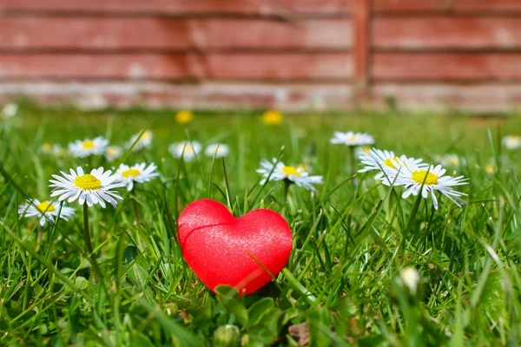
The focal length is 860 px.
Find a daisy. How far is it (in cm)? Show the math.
Pixel: (428, 182)
Opposite edges: (391, 177), (465, 194)
Size in the image = sqrt((465 - 391)**2 + (194 - 177)**2) = 76 px
Real size ~ 2.4 cm
Depth = focal length * real size / size in the image = 860 * 2.4 / 76 = 27.2 cm
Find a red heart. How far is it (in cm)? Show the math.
Pixel: (233, 245)
Opposite edges: (179, 232), (288, 257)
Size in the image = sqrt((288 - 179)**2 + (257 - 232)**2) = 112 px
Real size ~ 3.1 cm
Depth = focal length * real size / size in the image = 860 * 3.1 / 112 = 23.8 cm
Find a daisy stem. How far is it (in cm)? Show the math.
Pixel: (89, 244)
Opposite edges: (83, 204), (96, 282)
Size in the image = sqrt((96 - 83)**2 + (282 - 204)**2) = 79 px
Real size ~ 2.3 cm
Depth = focal length * real size / size in the image = 860 * 2.3 / 79 = 25.0 cm
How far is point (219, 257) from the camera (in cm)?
23.9
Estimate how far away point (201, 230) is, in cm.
24.2
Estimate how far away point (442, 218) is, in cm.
29.4
